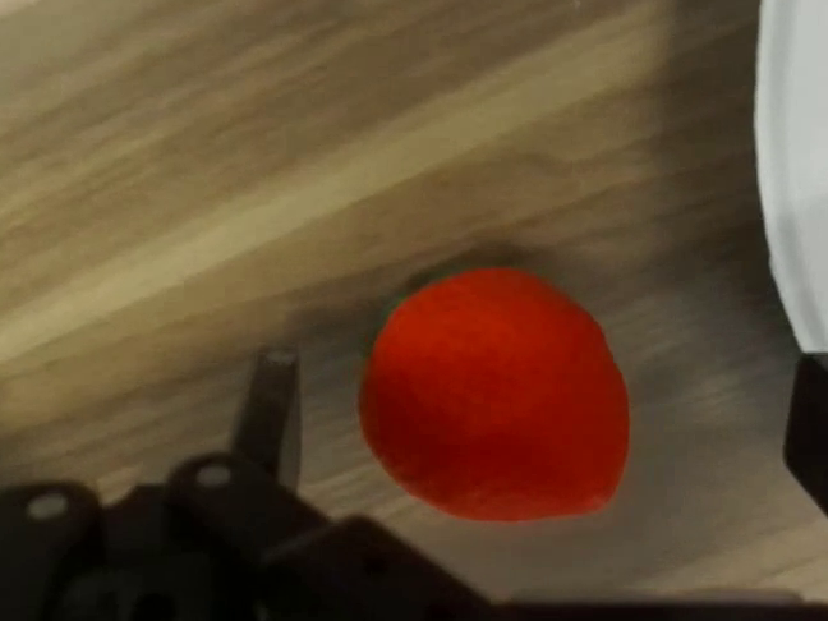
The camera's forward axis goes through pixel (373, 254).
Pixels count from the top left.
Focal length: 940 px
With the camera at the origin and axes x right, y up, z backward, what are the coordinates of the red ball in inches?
(0.7, -0.8, -5.7)

